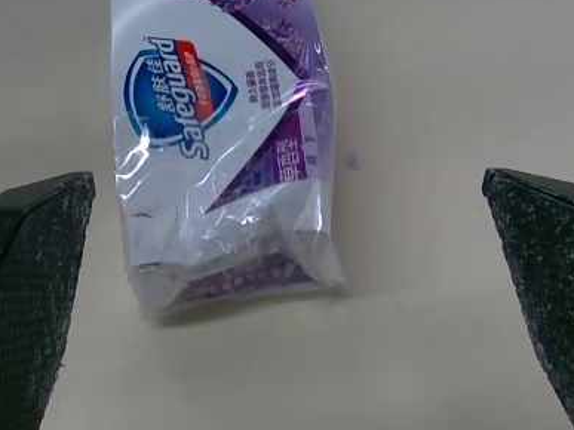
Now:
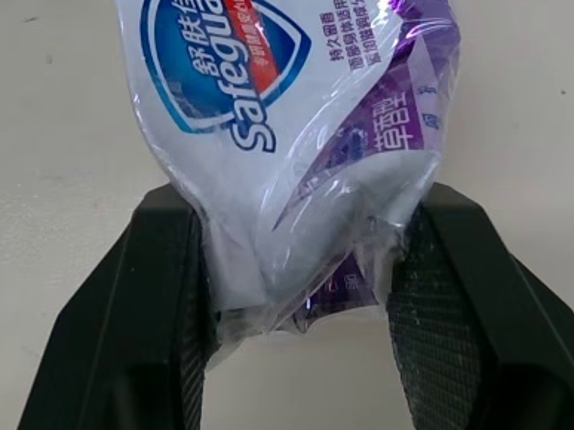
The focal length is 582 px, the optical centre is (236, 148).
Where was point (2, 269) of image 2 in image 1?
out of view
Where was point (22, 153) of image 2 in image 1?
hidden
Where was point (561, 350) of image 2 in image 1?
on the gripper
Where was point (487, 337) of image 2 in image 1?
on the gripper
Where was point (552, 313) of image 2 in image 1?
on the gripper
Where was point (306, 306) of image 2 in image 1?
on the gripper
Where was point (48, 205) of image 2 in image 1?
hidden
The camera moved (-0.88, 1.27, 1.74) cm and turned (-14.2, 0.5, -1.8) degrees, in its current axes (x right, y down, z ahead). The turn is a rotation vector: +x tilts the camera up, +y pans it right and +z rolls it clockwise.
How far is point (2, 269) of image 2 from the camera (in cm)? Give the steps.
In image 1: out of view, so can't triangulate
Estimated depth ≈ 12.5 cm
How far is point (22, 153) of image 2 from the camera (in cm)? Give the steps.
In image 1: hidden, so can't triangulate
Estimated depth ≈ 13.3 cm
